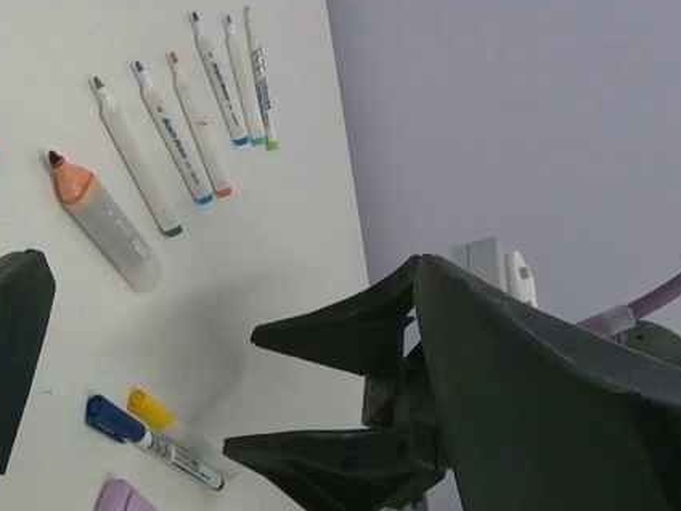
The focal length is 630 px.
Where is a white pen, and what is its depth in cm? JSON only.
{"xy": [190, 169], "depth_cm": 42.6}
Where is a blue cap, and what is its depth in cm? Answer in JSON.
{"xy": [105, 415], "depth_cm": 31.2}
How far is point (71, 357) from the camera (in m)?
0.308
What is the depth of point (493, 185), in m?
0.803
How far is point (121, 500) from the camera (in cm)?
30.6
